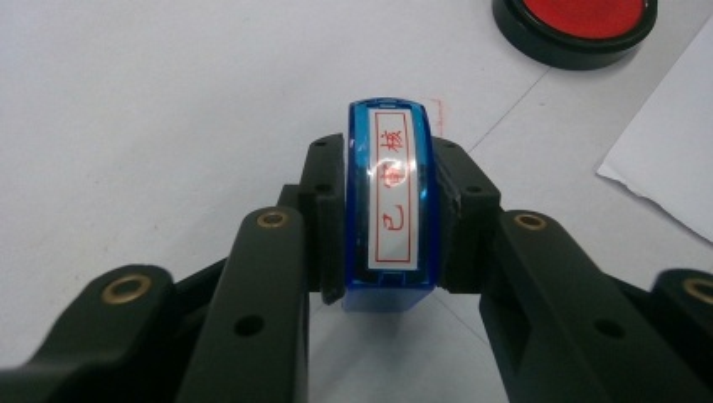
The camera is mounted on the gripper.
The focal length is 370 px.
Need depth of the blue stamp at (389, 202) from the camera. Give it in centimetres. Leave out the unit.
9.5
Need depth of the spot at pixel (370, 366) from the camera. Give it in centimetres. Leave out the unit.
11.8
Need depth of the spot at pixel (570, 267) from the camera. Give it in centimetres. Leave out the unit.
6.6
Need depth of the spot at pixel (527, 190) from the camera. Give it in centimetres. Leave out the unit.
14.0
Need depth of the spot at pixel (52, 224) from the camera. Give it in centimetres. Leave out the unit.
13.2
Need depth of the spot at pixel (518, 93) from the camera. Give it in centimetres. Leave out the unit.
15.6
